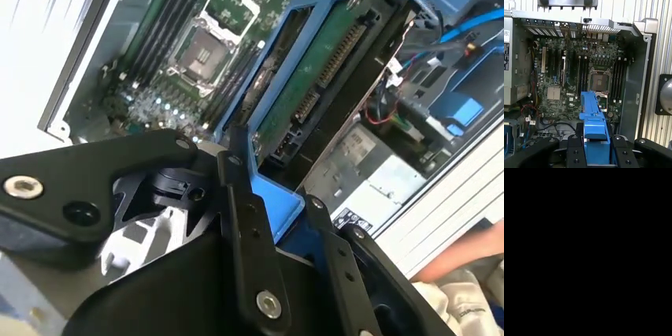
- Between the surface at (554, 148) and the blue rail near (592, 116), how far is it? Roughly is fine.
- 60 mm.
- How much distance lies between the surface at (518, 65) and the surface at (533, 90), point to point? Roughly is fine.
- 87 mm.
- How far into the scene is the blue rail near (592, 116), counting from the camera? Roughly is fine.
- 157 mm.
